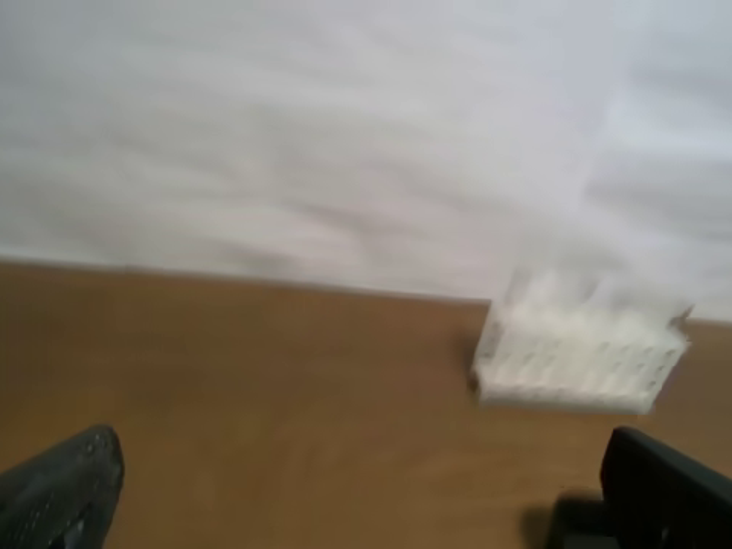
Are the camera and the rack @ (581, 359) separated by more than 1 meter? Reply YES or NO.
NO
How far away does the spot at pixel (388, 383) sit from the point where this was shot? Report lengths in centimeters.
50.3 centimeters or so.
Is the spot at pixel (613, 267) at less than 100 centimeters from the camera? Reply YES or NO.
YES
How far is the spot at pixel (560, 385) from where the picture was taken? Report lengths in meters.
0.492 meters from the camera.
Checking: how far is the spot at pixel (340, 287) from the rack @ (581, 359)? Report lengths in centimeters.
I'd say 29.8 centimeters.
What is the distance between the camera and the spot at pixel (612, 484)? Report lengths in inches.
3.7 inches.
